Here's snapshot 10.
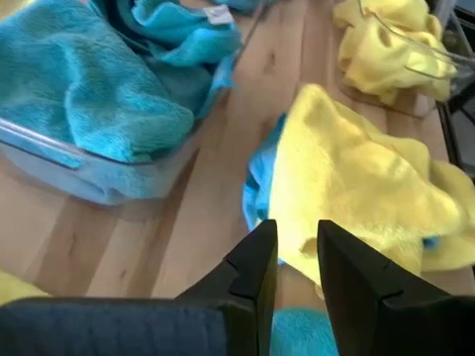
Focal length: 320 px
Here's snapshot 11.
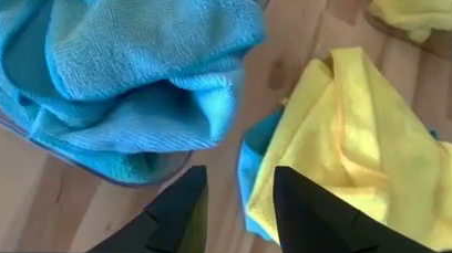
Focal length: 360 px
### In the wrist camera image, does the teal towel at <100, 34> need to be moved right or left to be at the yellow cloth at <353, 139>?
right

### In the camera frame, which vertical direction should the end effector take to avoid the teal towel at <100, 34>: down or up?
down

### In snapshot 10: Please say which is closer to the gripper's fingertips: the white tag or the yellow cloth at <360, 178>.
the yellow cloth

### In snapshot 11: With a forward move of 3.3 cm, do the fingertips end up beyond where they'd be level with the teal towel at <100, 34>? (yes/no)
no

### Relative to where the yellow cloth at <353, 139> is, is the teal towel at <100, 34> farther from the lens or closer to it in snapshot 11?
closer

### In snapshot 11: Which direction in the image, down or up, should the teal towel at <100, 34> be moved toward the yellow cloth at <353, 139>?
down

